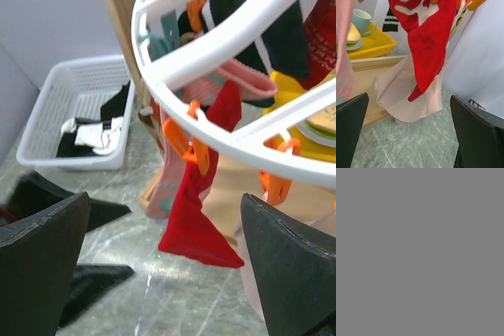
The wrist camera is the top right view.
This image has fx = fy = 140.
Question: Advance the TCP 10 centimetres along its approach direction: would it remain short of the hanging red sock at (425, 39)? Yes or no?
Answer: no

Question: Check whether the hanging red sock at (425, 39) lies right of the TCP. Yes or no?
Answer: yes

